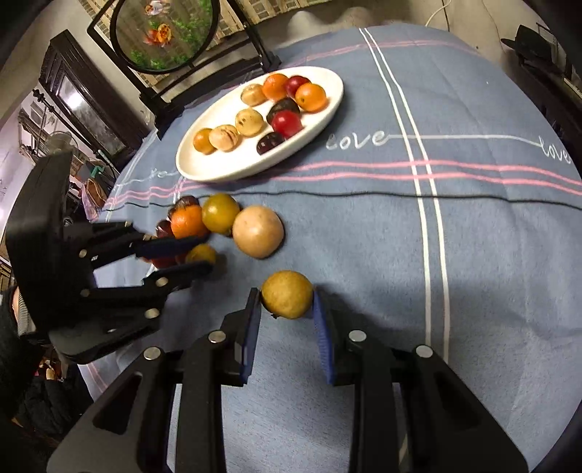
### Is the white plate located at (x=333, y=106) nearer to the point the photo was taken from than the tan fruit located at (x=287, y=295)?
no

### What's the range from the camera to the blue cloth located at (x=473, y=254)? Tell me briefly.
Close to 11.5 centimeters.

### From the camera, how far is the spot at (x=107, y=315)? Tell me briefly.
9.9 centimeters from the camera.

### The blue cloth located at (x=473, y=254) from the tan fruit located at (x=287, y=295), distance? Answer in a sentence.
I get 12.9 centimeters.

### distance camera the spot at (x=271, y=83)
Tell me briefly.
About 27.2 centimeters from the camera.

